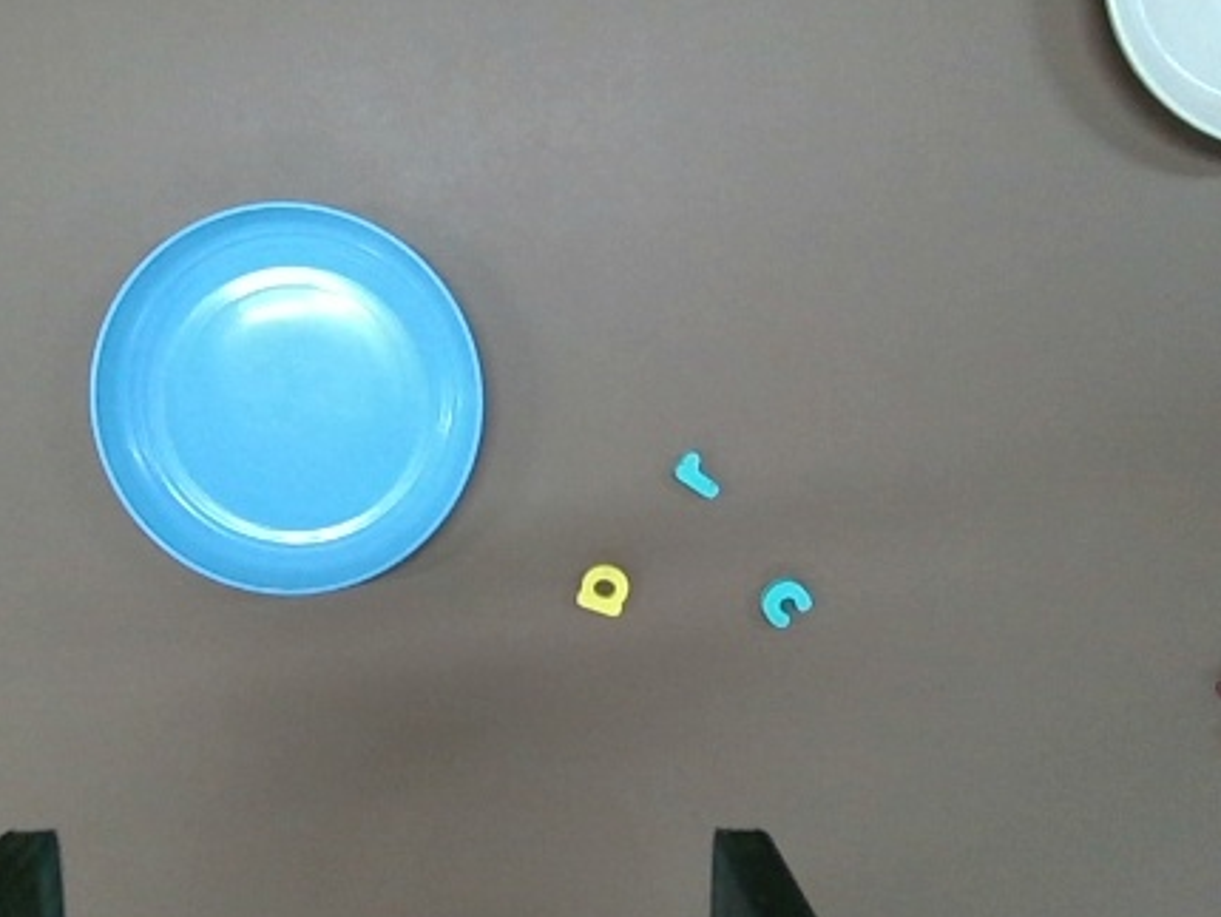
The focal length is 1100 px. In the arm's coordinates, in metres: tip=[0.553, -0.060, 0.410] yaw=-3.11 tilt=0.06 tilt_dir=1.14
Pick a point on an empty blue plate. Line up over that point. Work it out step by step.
Empty blue plate: pixel (291, 398)
Spot straight below the gripper: (462, 448)
Offset right in the image ≈ -0.089 m
Offset up in the image ≈ 0.025 m
Image right, in the arm's axes = (cos(yaw), sin(yaw)) = (cos(-3.11), sin(-3.11)) = (-1.000, -0.032)
Image up, in the arm's axes = (-sin(yaw), cos(yaw)) = (0.032, -1.000)
Move = offset right · image right + offset up · image up = -0.089 · (-1.000, -0.032) + 0.025 · (0.032, -1.000) = (0.090, -0.022) m
Target = tip + move = (0.553, -0.060) + (0.090, -0.022) = (0.643, -0.082) m
Distance to move = √(0.090² + (-0.022)²) = 0.093 m
Lined up already (within 0.02 m)? 0.093 ≥ 0.02, so no
